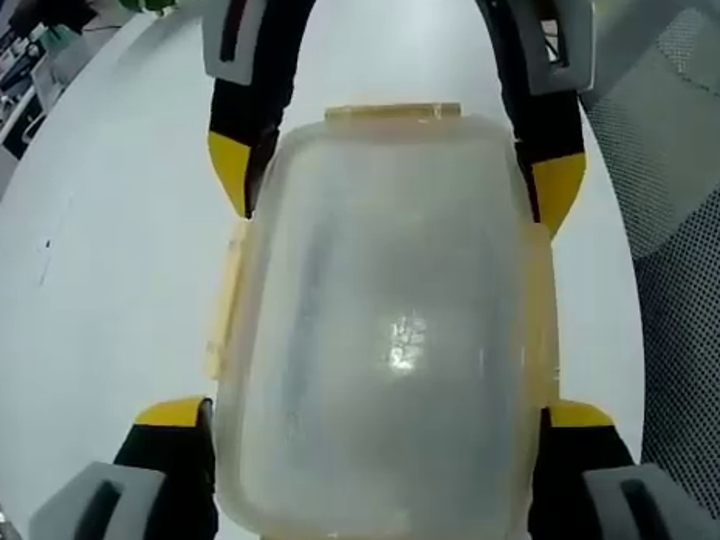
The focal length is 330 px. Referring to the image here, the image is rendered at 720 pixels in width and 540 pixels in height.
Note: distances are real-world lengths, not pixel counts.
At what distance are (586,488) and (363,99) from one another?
0.275 metres

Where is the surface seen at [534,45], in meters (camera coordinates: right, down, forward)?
(0.049, -0.064, 0.067)

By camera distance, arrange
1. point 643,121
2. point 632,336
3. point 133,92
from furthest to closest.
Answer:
point 133,92, point 643,121, point 632,336

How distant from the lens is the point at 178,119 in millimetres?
293

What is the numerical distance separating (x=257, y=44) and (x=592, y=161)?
22.5 cm

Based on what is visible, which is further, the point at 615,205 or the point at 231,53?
the point at 615,205

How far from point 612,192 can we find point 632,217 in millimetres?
37

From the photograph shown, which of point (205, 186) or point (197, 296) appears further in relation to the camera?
point (205, 186)

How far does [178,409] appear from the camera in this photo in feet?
0.295

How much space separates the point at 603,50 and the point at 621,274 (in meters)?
0.209

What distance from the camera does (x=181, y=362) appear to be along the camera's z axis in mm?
190

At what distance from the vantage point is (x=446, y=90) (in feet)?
0.756

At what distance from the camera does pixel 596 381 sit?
0.137m

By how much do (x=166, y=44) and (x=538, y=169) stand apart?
0.672 m

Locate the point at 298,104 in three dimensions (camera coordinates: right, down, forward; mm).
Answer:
(-56, -142, 255)

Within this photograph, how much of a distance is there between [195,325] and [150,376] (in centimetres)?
5.7

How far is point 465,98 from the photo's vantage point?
0.224 metres

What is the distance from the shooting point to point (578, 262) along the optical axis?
0.535ft

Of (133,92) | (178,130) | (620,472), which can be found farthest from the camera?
(133,92)

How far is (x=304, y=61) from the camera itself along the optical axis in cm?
28.3

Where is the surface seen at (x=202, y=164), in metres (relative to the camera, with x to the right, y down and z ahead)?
(-0.140, -0.089, 0.253)

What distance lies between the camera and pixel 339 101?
0.246 metres

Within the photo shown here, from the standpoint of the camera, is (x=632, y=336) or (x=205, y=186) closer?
(x=632, y=336)
